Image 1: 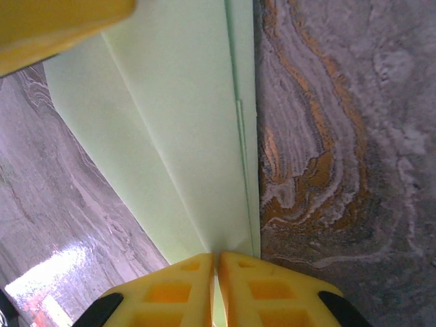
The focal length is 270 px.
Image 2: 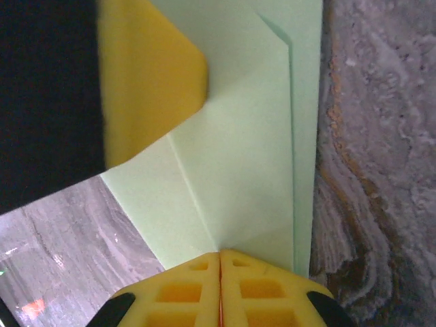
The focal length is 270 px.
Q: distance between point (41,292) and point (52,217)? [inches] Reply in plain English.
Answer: A straight line from point (41,292) to point (52,217) would be 3.8 inches long.
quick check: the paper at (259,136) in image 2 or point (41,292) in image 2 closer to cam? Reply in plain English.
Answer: Between point (41,292) in image 2 and the paper at (259,136) in image 2, the nearer to the camera turns out to be the paper at (259,136) in image 2.
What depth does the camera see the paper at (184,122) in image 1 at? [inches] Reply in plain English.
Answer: Seen from the camera, the paper at (184,122) in image 1 lies at a depth of 3.2 inches.
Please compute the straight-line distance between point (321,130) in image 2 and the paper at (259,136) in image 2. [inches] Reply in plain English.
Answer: Between point (321,130) in image 2 and the paper at (259,136) in image 2, the distance is 0.6 inches.
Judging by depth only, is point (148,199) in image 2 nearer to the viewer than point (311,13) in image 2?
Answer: no
